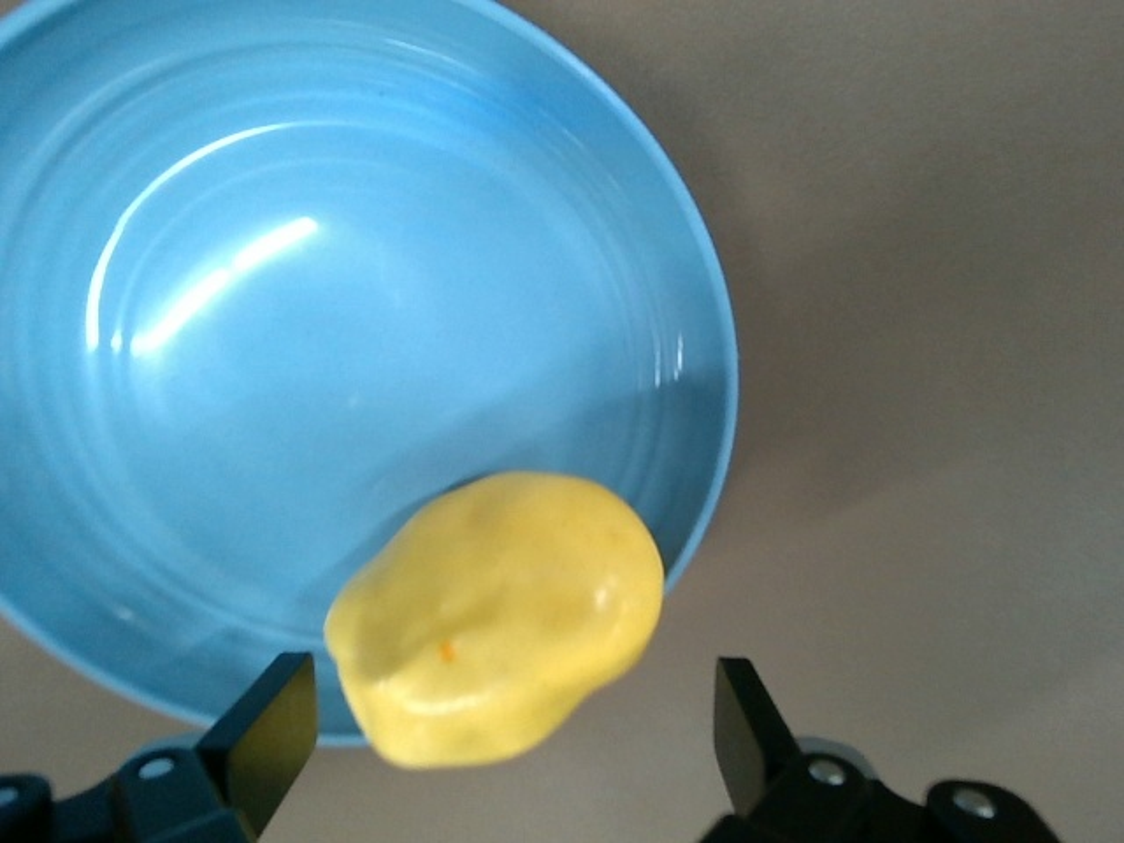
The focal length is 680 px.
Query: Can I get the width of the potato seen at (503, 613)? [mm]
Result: 89mm
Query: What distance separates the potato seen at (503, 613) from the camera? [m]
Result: 0.161m
